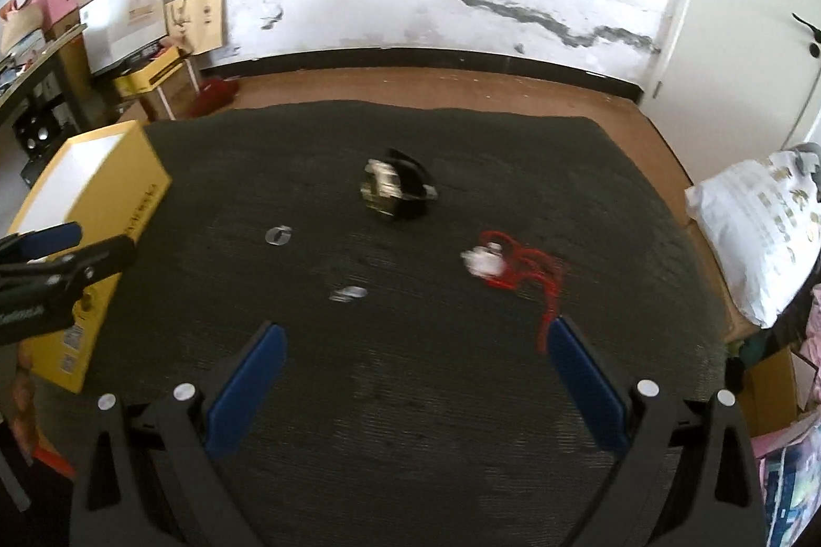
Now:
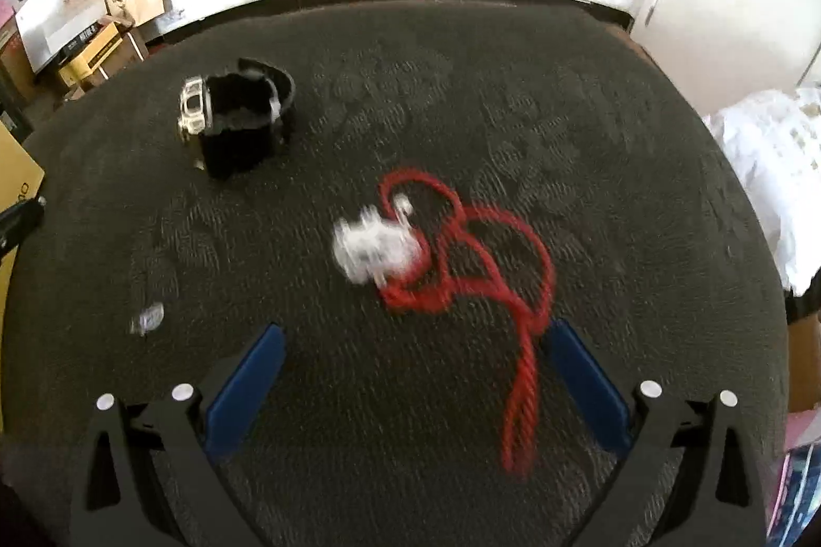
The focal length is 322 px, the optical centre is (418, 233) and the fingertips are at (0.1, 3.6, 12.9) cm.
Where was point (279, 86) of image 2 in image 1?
[423, 174]
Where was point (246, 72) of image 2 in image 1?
[402, 161]
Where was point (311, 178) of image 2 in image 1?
[444, 229]
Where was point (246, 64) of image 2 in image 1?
[400, 155]
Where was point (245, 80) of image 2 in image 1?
[404, 167]
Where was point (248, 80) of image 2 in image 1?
[406, 168]
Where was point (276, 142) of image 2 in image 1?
[427, 208]
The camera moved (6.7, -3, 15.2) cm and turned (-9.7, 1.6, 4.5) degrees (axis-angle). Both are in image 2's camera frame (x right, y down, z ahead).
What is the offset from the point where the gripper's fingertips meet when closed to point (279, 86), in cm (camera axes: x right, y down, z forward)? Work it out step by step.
Match in image 1: (423, 174)
Lens distortion: too large to triangulate
Estimated depth ≈ 14.6 cm
Right of the camera ≈ -7.3 cm
Down from the camera ≈ -7.7 cm
Offset = (right, down, depth) - fingertips = (-7.3, -7.7, 14.6) - (0.1, 3.6, 12.9) = (-7.4, -11.3, 1.7) cm
If I closed now, would that point be between the fingertips? no
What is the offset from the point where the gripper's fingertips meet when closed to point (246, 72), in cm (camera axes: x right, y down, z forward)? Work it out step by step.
Match in image 1: (402, 161)
Lens distortion: too large to triangulate
Estimated depth ≈ 14.5 cm
Right of the camera ≈ -9.6 cm
Down from the camera ≈ -9.0 cm
Offset = (right, down, depth) - fingertips = (-9.6, -9.0, 14.5) - (0.1, 3.6, 12.9) = (-9.7, -12.6, 1.6) cm
If I closed now, would that point be between the fingertips? no
